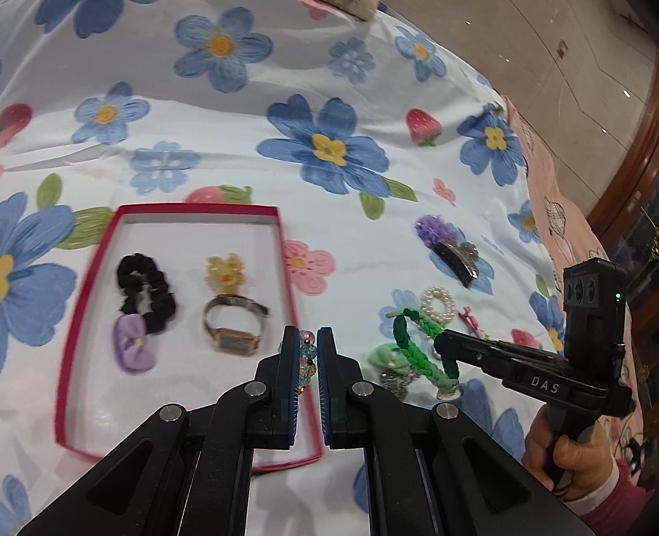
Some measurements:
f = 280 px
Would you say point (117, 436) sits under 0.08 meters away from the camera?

No

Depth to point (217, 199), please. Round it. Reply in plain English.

The camera is separated from point (217, 199) by 0.34 meters.

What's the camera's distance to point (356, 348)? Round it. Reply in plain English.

The estimated depth of point (356, 348) from the camera is 0.28 meters.

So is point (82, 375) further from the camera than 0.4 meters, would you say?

No

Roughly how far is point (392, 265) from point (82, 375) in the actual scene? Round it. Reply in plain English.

Point (392, 265) and point (82, 375) are 0.39 meters apart.

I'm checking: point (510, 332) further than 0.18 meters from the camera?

Yes

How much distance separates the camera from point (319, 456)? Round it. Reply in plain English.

The range from the camera to point (319, 456) is 0.17 meters.

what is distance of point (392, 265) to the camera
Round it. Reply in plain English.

In camera coordinates, point (392, 265) has a depth of 0.38 meters.

